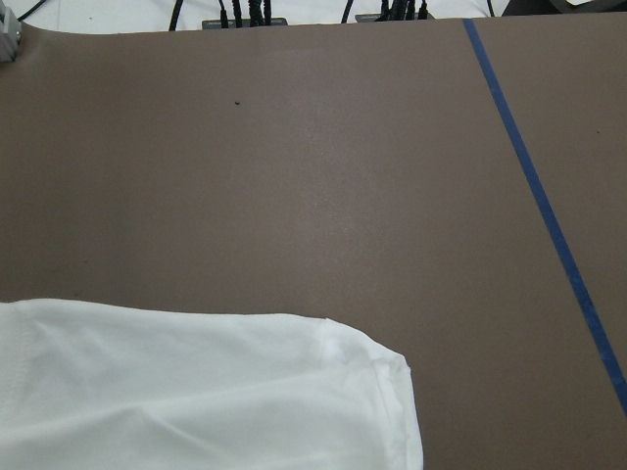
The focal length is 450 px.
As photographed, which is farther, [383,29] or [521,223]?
[383,29]

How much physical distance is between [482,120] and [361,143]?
0.105m

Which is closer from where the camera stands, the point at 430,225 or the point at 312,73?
the point at 430,225

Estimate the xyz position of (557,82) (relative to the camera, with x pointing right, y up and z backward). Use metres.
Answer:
(0.211, 0.131, -0.393)

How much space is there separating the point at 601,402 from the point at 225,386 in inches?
9.00

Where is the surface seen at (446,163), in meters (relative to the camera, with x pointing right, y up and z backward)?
(0.100, 0.053, -0.343)

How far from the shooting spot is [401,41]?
0.393 metres

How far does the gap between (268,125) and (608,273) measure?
266mm

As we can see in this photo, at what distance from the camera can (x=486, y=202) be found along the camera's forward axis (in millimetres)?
332

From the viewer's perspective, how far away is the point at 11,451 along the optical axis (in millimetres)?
231

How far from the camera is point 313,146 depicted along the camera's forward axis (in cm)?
33.6

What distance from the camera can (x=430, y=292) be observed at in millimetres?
297

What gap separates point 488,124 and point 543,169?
5.5 cm

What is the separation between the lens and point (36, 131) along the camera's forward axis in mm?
316

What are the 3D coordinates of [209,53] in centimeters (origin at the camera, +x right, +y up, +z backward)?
(-8.5, 14.5, -36.4)

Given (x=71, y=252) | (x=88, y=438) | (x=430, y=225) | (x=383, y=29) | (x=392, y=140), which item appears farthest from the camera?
(x=383, y=29)

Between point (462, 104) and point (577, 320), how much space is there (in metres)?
0.186

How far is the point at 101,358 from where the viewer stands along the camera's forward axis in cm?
25.7

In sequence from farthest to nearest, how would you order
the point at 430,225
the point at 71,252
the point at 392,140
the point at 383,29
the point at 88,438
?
the point at 383,29
the point at 392,140
the point at 430,225
the point at 71,252
the point at 88,438

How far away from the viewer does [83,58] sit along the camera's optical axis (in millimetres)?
347

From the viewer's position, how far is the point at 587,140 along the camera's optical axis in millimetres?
368

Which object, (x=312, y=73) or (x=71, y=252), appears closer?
(x=71, y=252)

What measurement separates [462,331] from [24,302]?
267mm
